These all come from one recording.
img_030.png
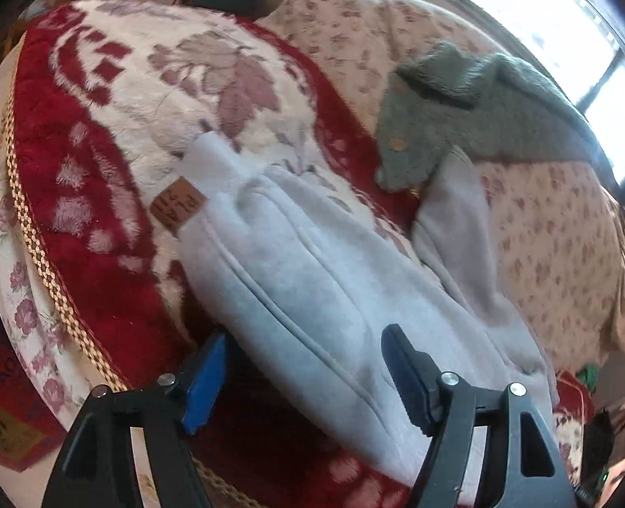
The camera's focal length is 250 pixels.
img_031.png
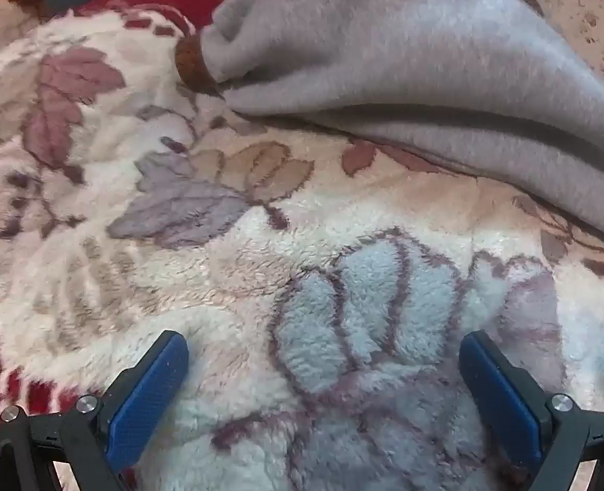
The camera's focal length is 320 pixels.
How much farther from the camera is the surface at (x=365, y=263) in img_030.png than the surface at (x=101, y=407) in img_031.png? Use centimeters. 13.6 cm.
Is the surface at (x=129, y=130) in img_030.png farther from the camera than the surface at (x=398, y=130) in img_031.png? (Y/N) N.
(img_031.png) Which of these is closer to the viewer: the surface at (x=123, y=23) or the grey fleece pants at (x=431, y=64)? The grey fleece pants at (x=431, y=64).
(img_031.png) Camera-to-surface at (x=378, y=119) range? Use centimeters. 20.6 cm.
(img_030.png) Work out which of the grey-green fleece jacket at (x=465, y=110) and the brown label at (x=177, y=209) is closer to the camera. The brown label.
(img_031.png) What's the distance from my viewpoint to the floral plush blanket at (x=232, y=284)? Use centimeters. 13.8 cm.
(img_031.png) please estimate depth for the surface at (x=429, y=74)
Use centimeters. 15.2 cm.
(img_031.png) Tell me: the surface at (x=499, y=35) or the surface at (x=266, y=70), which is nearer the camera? The surface at (x=499, y=35).
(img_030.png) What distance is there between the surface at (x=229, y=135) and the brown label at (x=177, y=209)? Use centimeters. 11.6 cm.
